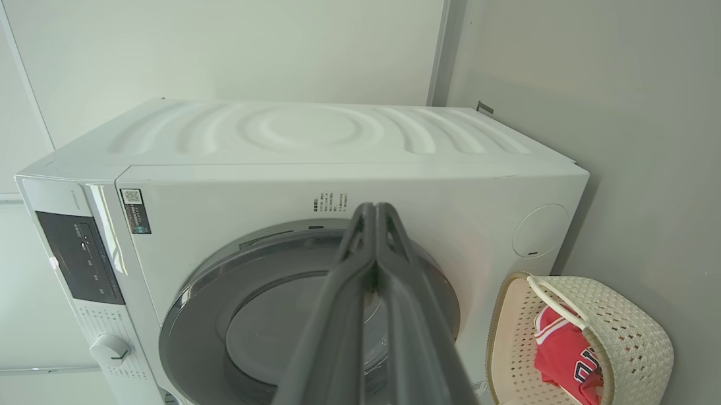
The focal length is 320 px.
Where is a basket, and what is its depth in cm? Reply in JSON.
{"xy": [629, 340], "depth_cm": 39.1}
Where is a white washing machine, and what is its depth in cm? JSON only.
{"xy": [192, 204], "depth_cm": 41.4}
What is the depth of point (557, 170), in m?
0.477
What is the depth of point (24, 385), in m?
1.159
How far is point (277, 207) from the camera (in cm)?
43.9
